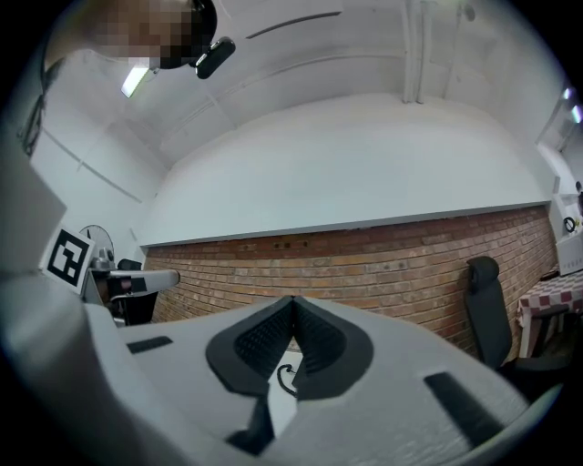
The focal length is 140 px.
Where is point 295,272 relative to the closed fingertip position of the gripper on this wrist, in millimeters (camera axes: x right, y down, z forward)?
(25, 196, 680)

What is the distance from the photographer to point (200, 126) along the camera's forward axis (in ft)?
5.250

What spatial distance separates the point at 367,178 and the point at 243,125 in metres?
1.899

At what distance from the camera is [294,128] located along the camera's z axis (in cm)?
114.7

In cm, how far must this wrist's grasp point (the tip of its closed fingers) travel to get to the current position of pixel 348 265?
69.1

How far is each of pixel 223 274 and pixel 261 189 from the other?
27.08 inches

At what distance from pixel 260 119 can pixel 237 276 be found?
6.157 feet

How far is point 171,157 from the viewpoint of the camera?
6.717 feet

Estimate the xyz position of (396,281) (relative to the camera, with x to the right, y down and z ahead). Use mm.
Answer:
(539, 267, 589)

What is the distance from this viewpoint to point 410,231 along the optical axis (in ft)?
2.131

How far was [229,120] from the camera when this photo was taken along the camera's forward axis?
1.539m

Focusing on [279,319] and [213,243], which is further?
[213,243]

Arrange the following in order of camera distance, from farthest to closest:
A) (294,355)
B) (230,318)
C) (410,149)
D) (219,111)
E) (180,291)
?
(219,111) > (180,291) > (410,149) > (294,355) > (230,318)

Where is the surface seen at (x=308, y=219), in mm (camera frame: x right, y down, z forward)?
(85, -56, 734)

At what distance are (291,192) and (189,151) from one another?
2539 millimetres

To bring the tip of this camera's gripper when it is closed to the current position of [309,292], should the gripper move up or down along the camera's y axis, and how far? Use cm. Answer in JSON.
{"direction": "down", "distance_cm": 29.2}

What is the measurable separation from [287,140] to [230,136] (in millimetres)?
1087

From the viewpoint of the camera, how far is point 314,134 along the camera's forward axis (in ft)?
3.345

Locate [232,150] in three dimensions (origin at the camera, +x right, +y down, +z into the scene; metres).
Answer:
(-0.681, -0.910, 1.373)

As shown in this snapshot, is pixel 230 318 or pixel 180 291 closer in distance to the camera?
pixel 230 318

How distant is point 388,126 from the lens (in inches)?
32.27

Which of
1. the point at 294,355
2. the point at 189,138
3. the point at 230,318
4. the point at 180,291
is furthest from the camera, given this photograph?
the point at 189,138

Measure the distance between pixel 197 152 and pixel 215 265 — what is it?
81.90 inches

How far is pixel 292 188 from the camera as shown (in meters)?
0.853

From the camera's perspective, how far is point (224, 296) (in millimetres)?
870

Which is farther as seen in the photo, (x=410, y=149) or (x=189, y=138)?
(x=189, y=138)

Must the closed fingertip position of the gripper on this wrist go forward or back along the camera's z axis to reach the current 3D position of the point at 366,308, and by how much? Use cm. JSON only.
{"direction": "forward", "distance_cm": 48.5}
